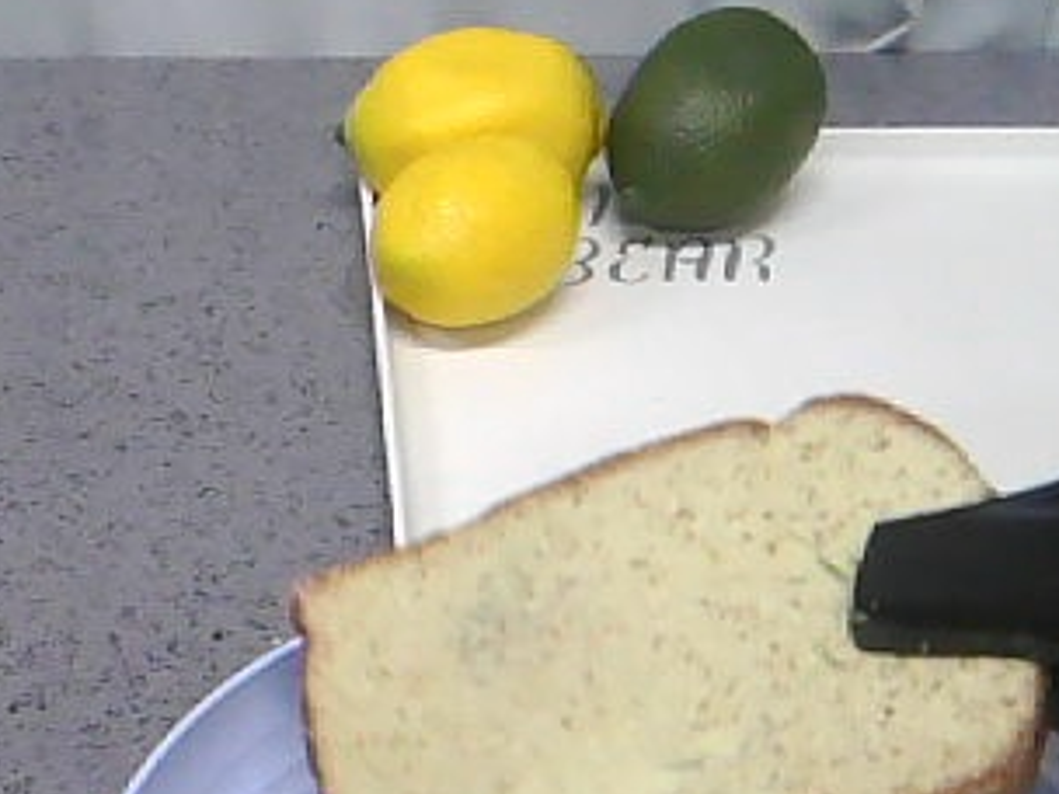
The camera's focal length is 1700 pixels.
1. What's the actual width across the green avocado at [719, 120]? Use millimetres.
62 millimetres
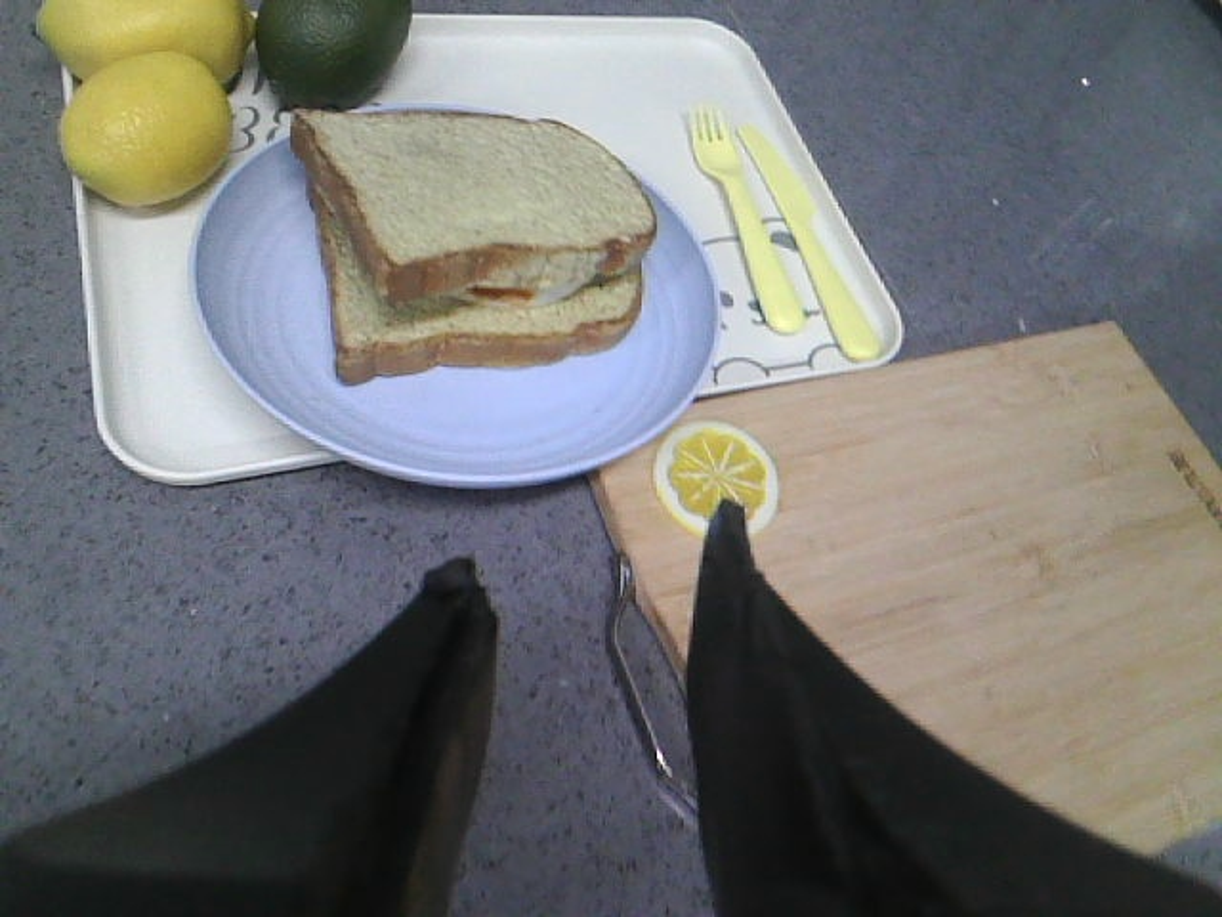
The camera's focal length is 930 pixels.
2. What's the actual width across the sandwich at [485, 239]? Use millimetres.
146 millimetres
